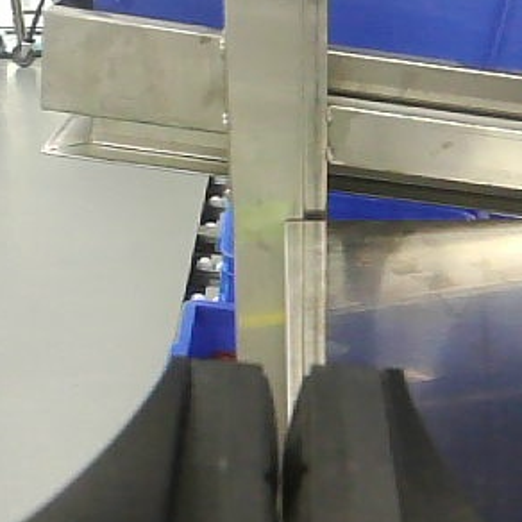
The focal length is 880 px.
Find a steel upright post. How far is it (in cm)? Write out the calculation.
Position in the image: (276, 92)
Endpoints: (229, 136), (326, 136)
Span in the image = 326 - 229 = 97 px
True span ≈ 5.9 cm
Distance = focal length * true span / span in the image = 880 * 5.9 / 97 = 53.5 cm
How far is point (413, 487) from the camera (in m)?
0.089
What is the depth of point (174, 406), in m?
0.102
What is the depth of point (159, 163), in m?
0.675
